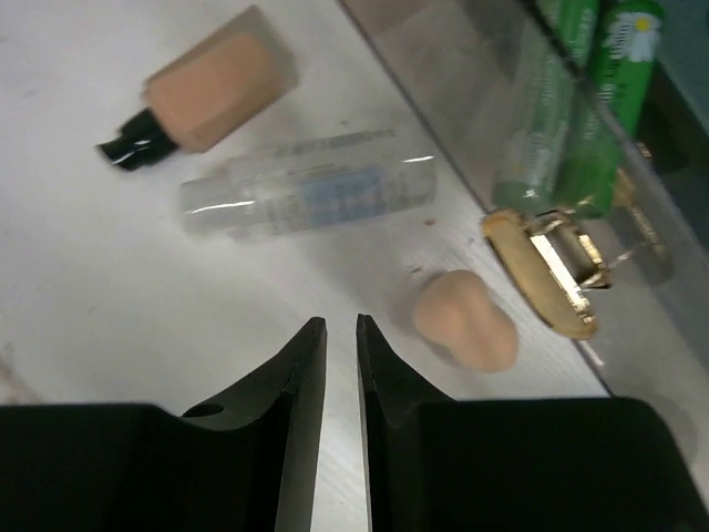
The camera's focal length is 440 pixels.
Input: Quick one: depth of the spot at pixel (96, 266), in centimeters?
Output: about 22 centimeters
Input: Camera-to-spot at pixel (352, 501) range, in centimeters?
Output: about 23 centimeters
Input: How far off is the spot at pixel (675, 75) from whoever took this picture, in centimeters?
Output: about 15 centimeters
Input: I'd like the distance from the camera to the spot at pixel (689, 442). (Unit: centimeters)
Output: about 24 centimeters
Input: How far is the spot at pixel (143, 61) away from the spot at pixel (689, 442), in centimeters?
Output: about 36 centimeters
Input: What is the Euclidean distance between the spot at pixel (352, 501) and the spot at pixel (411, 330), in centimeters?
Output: about 9 centimeters
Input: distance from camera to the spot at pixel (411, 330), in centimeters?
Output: about 23 centimeters
